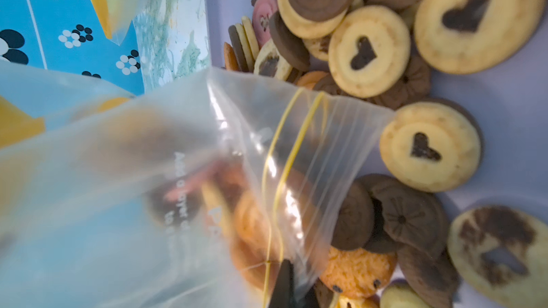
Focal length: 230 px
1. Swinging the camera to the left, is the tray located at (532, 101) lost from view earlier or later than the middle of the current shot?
Earlier
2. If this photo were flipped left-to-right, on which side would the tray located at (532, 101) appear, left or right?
Left
